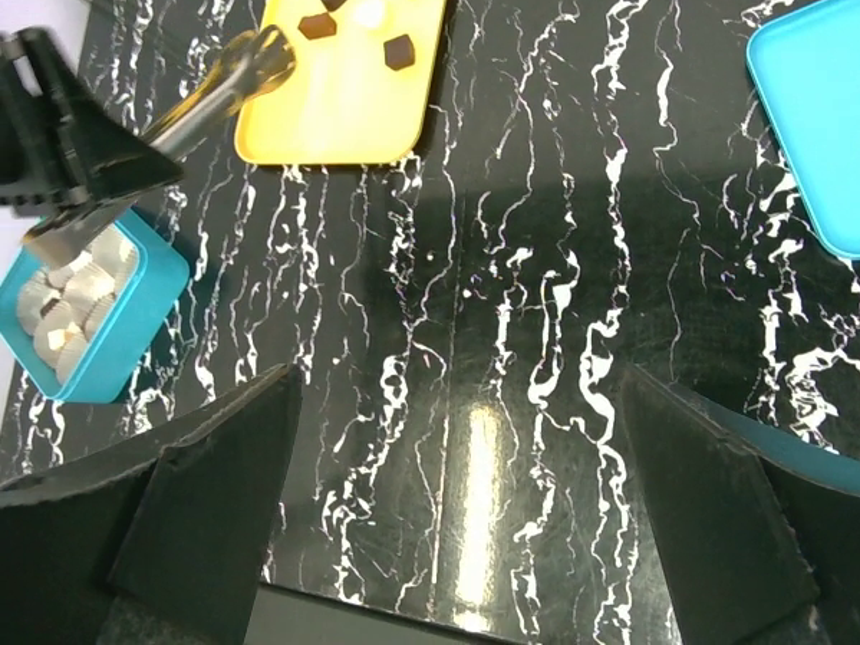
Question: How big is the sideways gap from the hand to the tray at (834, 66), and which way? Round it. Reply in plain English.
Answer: Approximately 26 cm right.

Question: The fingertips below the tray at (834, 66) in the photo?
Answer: Yes.

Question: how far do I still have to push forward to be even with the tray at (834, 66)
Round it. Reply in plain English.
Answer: About 30 cm along the axis.

